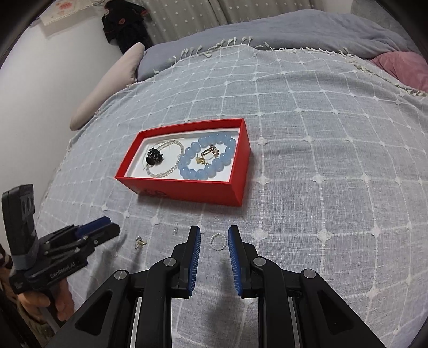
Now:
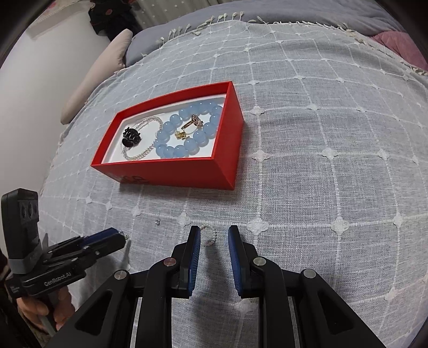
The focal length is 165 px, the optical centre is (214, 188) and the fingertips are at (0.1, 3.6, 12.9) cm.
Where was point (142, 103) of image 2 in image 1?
[165, 127]
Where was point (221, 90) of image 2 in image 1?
[234, 125]
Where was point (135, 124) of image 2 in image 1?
[156, 144]
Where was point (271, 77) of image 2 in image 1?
[275, 109]
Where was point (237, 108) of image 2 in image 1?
[246, 141]
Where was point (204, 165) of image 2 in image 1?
[221, 187]
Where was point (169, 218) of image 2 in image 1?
[187, 228]
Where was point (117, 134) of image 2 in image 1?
[139, 151]
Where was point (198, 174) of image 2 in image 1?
[215, 193]
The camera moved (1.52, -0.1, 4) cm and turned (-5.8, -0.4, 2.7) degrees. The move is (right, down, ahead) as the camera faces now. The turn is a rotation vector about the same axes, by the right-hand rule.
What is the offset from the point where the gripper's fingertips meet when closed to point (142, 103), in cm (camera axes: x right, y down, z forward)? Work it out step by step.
Same point in image 1: (165, 127)
Lens distortion: too large to triangulate
Depth by eye ~ 17.8 cm
Right of the camera ~ -9.3 cm
Down from the camera ~ -10.9 cm
From the fingertips = (right, down, depth) - fingertips = (-9.3, -10.9, 17.8) - (0.1, 3.6, 12.9) = (-9.4, -14.5, 4.9) cm
Between the fingers? no
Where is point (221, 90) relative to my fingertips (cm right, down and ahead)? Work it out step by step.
Same point in image 1: (234, 125)
Lens distortion: too large to triangulate
Depth by eye ~ 14.5 cm
Right of the camera ~ 0.7 cm
Down from the camera ~ -9.8 cm
From the fingertips = (right, down, depth) - fingertips = (0.7, -9.8, 14.5) - (0.1, 3.6, 12.9) = (0.6, -13.4, 1.6) cm
Between the fingers? no
